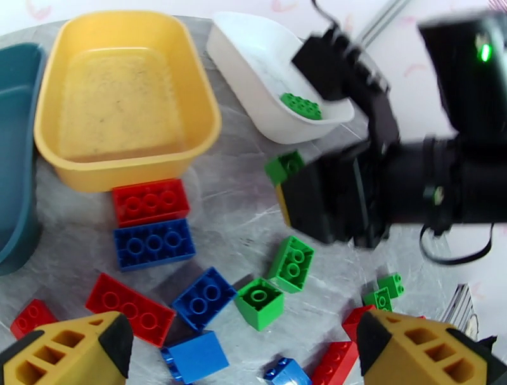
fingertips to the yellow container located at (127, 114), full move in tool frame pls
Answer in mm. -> 130mm to the left; 47mm up; 215mm forward.
